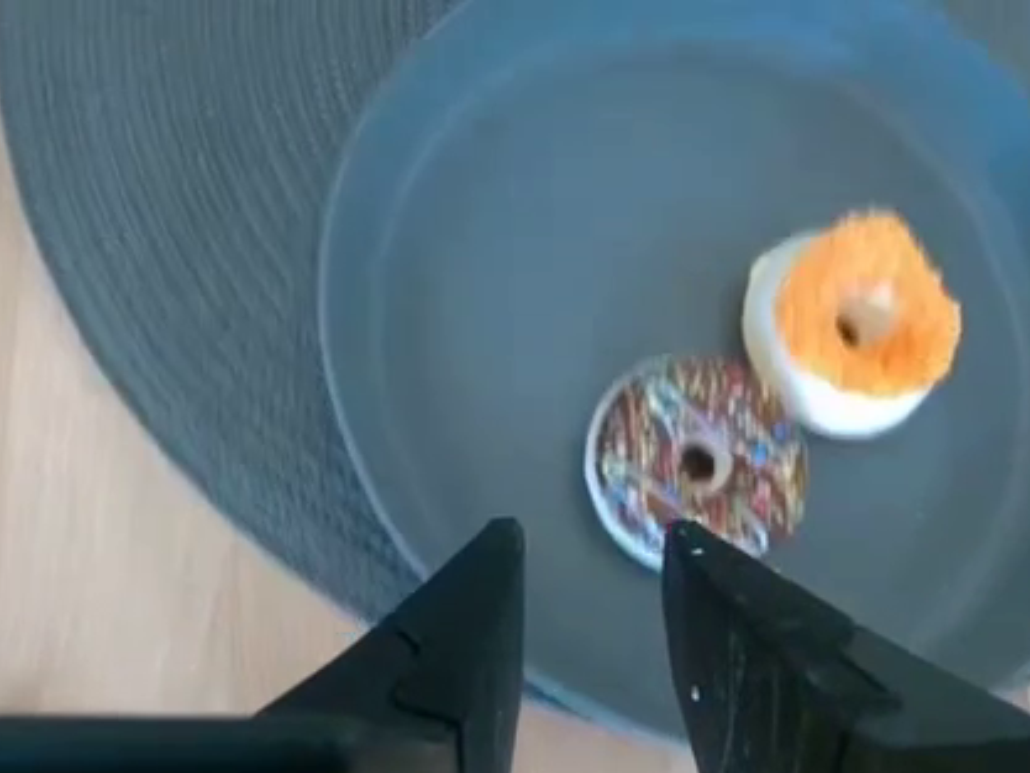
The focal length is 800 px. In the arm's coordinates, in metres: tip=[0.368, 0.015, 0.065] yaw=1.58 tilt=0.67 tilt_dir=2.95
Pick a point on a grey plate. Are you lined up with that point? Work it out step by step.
Grey plate: at (603, 144)
Where the gripper would land, going straight down: (507, 622)
Offset right in the image: about 0.023 m
Offset up in the image: about 0.120 m
Image right, in the arm's axes = (cos(yaw), sin(yaw)) = (cos(1.58), sin(1.58)) = (-0.009, 1.000)
Image up, in the arm's axes = (-sin(yaw), cos(yaw)) = (-1.000, -0.009)
Move = offset right * image right + offset up * image up = 0.023 * (-0.009, 1.000) + 0.120 * (-1.000, -0.009) = (-0.120, 0.022) m
Goal = tip + move = (0.368, 0.015) + (-0.120, 0.022) = (0.248, 0.037) m
Length of the move = sqrt((-0.120)^2 + 0.022^2) = 0.122 m
Lined up (within 0.02 m)? 0.122 >= 0.02, so no
